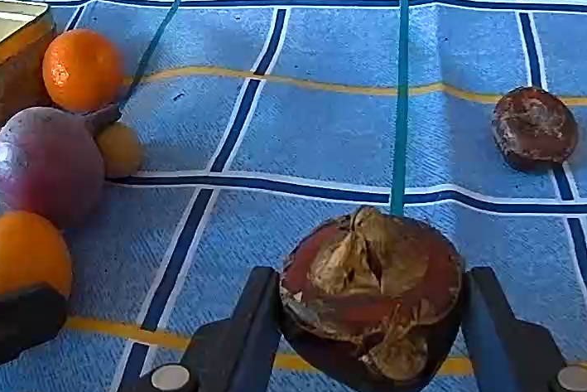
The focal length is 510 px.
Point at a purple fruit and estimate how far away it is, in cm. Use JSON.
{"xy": [47, 166], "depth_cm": 16.3}
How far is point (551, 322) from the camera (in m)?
0.163
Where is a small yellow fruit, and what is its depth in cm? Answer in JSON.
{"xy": [121, 148], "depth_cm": 20.7}
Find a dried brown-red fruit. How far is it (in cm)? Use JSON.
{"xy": [369, 287], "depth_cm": 10.2}
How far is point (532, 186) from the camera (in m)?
0.221
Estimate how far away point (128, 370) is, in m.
0.140
